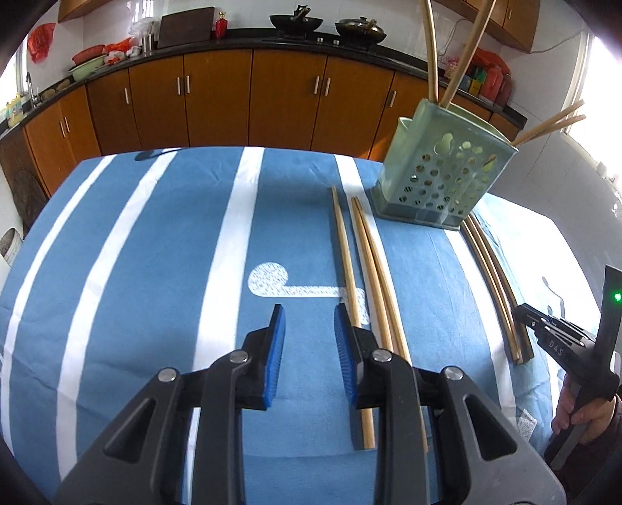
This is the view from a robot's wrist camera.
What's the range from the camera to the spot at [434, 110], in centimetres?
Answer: 15.3 centimetres
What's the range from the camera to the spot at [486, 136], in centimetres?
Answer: 16.2 centimetres
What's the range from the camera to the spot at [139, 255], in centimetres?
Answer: 18.1 centimetres
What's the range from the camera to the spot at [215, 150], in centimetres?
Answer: 29.8 centimetres
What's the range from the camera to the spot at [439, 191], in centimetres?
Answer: 22.9 centimetres
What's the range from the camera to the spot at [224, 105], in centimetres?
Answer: 106.8 centimetres
